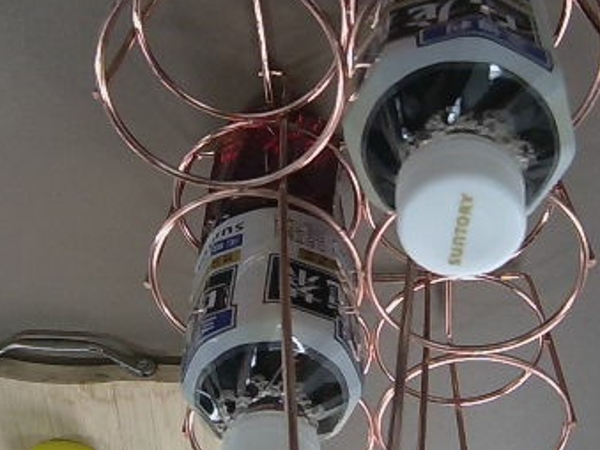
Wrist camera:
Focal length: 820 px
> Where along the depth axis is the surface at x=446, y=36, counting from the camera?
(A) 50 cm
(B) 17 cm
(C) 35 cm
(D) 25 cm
D
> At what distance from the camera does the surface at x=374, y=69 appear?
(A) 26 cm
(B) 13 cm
A
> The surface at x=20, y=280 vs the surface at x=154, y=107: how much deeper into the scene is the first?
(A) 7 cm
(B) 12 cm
A
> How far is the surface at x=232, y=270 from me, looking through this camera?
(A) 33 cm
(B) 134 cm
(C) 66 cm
A
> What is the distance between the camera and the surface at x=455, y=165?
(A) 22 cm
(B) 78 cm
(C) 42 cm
A
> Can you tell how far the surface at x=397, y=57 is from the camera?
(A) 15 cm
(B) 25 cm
B
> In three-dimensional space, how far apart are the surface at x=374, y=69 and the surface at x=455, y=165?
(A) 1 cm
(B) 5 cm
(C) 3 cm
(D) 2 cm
B
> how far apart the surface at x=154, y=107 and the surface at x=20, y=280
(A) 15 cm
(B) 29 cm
A
